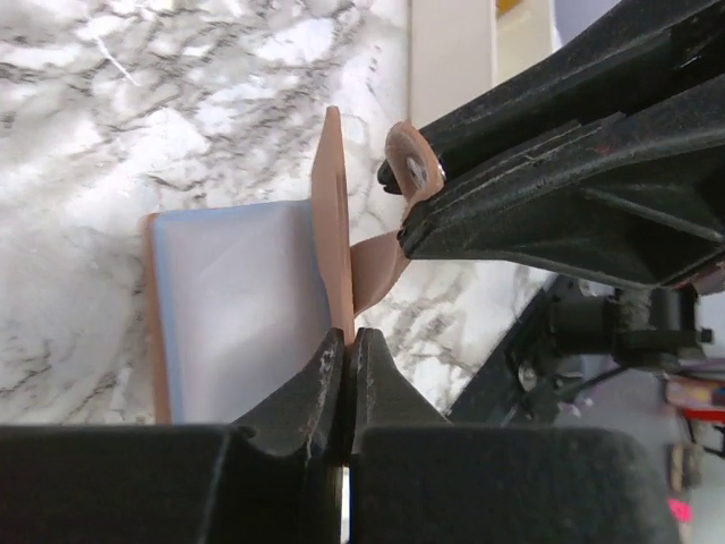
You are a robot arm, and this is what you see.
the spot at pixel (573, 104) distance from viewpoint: 100 millimeters
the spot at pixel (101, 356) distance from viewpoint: 222 millimeters
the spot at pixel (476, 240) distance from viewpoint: 101 millimeters
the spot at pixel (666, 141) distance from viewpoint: 85 millimeters
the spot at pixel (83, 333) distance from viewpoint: 218 millimeters
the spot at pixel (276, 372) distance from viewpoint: 236 millimeters
